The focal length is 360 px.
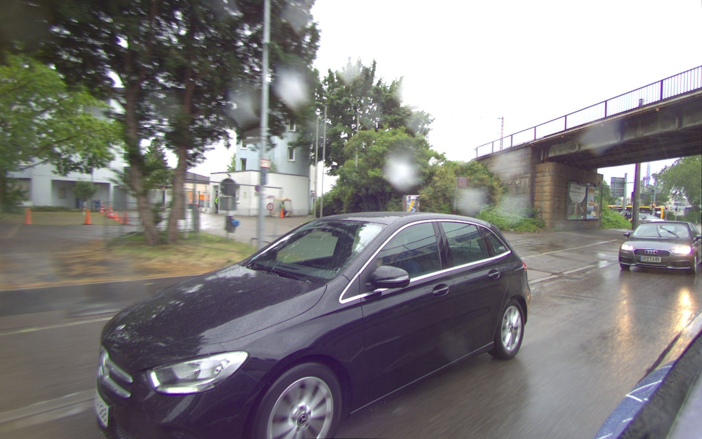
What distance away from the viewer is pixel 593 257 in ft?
42.0

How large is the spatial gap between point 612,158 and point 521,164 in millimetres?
8408

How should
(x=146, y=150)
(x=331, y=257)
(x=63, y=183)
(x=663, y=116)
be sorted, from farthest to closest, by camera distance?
(x=63, y=183)
(x=663, y=116)
(x=146, y=150)
(x=331, y=257)

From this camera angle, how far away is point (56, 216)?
23531 mm

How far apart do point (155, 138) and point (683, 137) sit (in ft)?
85.6

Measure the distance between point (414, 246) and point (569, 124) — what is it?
78.8ft

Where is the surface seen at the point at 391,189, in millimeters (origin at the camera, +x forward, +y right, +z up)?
(19856, 2461, 1374)

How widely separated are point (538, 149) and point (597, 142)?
4879 mm

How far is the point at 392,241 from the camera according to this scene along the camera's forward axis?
2.91 metres

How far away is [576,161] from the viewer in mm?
28784

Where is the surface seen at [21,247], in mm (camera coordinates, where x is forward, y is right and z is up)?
(9512, -8518, -812)

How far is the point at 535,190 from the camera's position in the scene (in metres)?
26.6

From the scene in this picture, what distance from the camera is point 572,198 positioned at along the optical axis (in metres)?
26.3

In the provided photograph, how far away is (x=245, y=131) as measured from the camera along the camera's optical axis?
962cm

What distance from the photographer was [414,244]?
3.61 meters

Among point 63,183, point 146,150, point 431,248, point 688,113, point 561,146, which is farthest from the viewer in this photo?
point 63,183

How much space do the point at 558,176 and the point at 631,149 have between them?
4.45 m

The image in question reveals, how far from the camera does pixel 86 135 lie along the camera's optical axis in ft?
65.2

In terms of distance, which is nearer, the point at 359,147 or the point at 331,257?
the point at 331,257

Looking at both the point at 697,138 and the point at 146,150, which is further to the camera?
the point at 697,138

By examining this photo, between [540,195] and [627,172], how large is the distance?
28.9 meters

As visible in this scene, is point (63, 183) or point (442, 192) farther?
point (63, 183)

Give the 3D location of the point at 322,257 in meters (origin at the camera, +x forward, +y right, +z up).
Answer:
(4.08, -0.27, -0.46)
